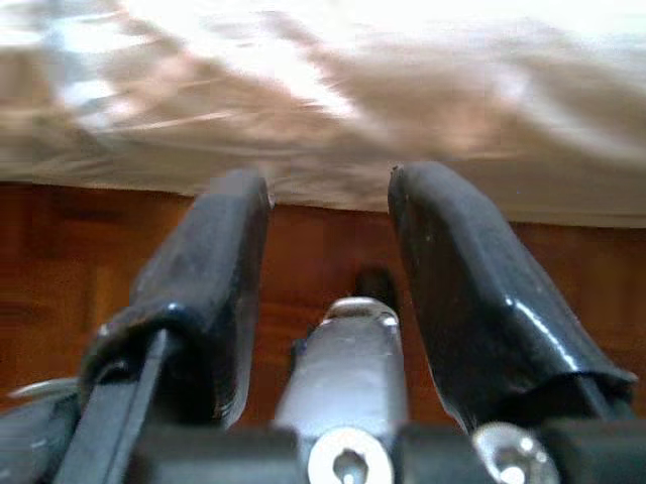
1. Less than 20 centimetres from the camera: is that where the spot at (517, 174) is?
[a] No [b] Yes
a
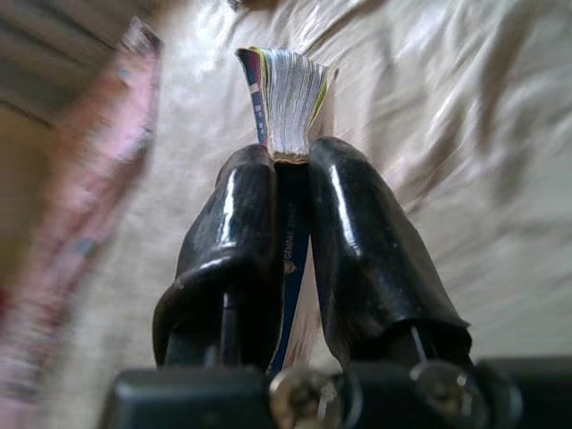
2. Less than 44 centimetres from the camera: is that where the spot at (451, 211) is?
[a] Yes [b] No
a
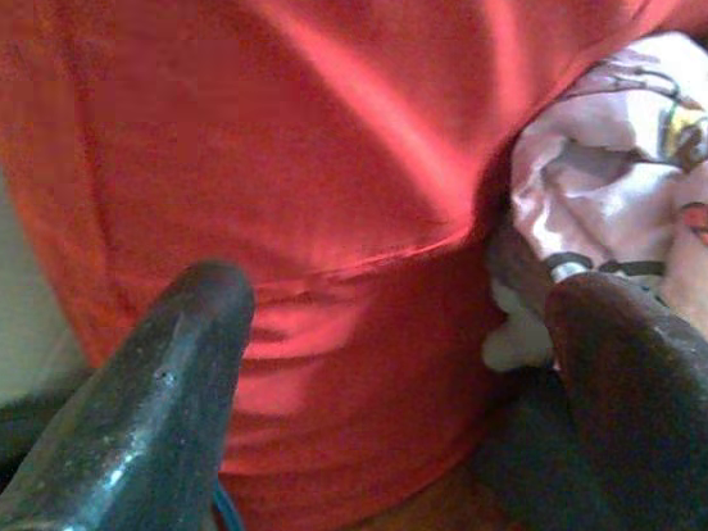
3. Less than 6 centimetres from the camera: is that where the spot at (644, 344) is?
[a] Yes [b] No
b
